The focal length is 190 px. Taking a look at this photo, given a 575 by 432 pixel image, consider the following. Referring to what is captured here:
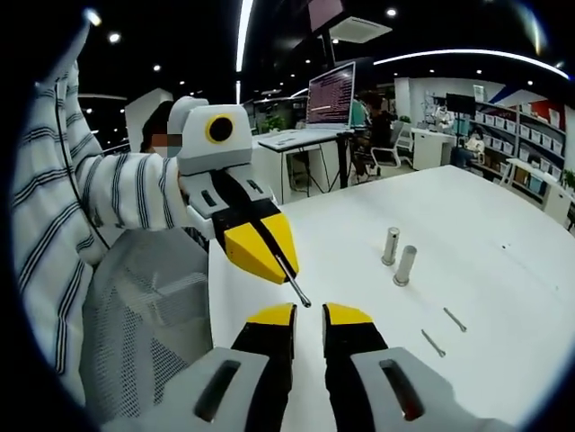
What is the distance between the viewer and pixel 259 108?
438.2 centimetres

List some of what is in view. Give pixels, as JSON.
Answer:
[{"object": "thin cotter pin", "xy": [296, 282]}]

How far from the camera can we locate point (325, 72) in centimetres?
57.7

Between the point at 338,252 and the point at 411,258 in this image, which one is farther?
the point at 338,252

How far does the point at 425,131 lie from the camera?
2.693 m

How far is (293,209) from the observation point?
51.4cm

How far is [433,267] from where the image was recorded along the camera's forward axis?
265mm

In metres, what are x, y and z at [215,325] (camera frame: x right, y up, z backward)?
(-0.125, -0.153, -0.228)

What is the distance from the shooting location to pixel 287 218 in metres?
0.475

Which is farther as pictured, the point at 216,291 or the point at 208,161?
the point at 216,291

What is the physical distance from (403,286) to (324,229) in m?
0.212

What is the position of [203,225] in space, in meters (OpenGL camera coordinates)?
(-0.071, -0.003, -0.126)

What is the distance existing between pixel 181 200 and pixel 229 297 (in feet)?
0.556

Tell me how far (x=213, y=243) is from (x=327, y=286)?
0.935ft

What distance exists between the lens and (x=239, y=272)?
32.5cm

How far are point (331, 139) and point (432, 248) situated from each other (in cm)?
40.7

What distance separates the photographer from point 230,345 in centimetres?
20.1
